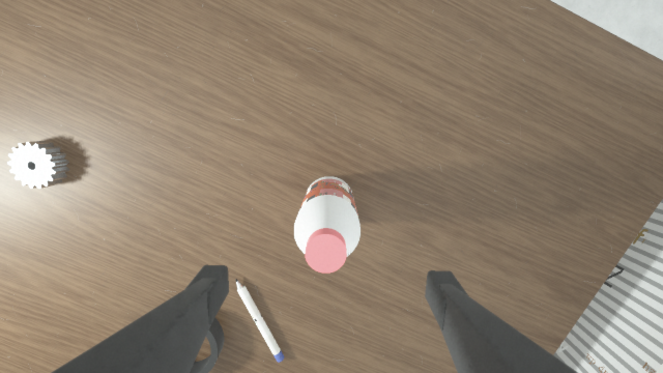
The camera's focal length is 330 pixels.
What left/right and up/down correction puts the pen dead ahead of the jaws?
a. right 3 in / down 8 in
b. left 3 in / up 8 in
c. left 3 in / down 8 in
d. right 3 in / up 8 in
c
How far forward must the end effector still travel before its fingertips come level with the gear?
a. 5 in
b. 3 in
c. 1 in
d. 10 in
d
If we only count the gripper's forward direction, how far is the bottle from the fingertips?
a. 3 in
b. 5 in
b
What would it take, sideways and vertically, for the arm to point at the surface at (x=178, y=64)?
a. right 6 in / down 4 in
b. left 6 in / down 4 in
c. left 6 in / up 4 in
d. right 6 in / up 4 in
c
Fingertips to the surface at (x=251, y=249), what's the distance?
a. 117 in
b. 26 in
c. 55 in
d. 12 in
d
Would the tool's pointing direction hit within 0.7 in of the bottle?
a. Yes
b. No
b
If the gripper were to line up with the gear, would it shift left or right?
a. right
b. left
b
